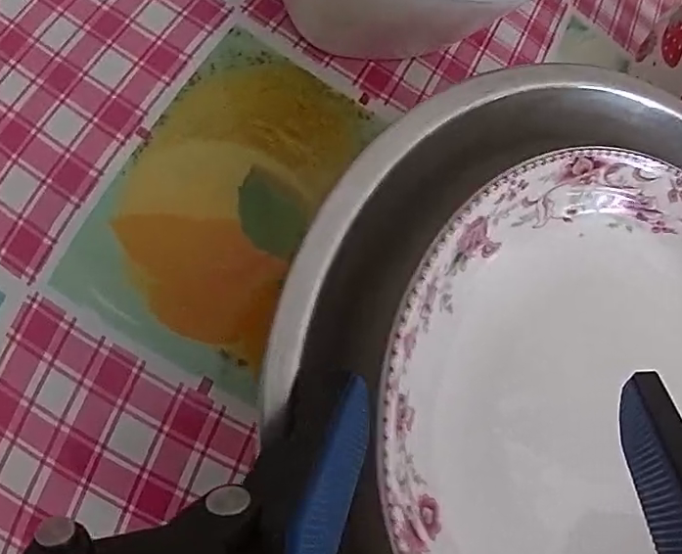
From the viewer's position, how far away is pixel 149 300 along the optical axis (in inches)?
6.95

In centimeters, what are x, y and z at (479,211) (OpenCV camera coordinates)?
(3.7, -1.8, 15.8)

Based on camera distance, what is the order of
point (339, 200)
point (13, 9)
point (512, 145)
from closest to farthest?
point (339, 200)
point (512, 145)
point (13, 9)

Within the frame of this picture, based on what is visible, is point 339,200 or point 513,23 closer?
point 339,200

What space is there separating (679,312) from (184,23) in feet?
0.692

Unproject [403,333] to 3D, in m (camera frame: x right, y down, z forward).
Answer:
(0.015, 0.013, 0.142)

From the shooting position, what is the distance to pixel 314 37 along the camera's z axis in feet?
0.696

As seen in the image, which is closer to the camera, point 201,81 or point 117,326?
point 117,326

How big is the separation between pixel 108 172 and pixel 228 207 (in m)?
0.042

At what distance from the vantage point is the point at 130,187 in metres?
0.183

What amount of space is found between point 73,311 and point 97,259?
0.017 metres

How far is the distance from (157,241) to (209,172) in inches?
1.14

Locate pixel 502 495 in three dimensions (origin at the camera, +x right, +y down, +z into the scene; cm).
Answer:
(4.5, 6.6, 16.6)

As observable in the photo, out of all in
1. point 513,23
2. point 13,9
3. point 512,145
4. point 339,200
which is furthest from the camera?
point 513,23

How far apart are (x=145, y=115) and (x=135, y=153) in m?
0.014

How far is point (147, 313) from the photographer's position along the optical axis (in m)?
0.175

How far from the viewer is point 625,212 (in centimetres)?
18.6

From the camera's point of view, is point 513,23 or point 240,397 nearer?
point 240,397

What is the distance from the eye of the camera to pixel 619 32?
0.920ft

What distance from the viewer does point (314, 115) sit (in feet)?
0.690

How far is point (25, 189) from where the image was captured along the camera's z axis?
0.171 m

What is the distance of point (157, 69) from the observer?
19.5cm

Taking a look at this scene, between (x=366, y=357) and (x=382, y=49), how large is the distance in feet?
0.423
